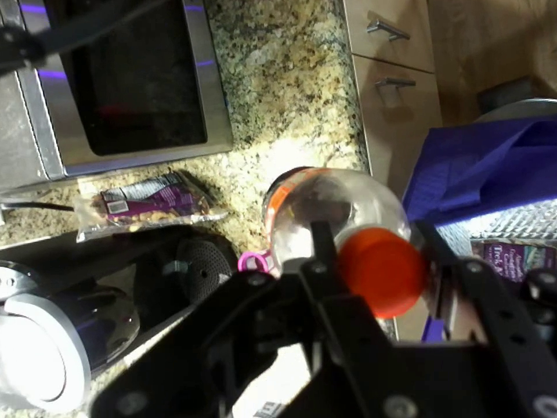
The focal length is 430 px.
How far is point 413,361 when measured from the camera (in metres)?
0.091

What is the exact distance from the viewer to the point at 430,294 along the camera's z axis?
0.142 meters

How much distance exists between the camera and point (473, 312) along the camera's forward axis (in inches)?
3.98

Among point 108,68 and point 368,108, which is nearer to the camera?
point 108,68

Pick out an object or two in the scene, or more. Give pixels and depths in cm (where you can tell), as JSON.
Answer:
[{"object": "red cap", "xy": [382, 275], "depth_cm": 14.4}, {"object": "trail mix packet", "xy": [538, 262]}, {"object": "counter", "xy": [283, 87], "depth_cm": 59.4}]

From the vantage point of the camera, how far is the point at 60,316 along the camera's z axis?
1.618 feet

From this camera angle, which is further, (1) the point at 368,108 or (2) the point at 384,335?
(1) the point at 368,108

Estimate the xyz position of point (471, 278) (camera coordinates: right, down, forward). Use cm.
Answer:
(5.6, 2.0, 12.0)

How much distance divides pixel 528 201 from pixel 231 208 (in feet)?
1.524

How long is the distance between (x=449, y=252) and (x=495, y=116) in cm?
59.3

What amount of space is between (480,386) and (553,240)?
65.2 cm

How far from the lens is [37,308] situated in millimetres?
494

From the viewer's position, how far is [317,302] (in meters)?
0.104

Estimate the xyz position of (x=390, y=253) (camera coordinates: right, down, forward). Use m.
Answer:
(0.039, 0.015, 0.146)

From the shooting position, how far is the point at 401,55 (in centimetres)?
89.5

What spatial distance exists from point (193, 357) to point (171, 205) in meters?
0.569

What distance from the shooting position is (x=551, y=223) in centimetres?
63.0

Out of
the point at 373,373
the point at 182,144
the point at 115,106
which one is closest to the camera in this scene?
the point at 373,373
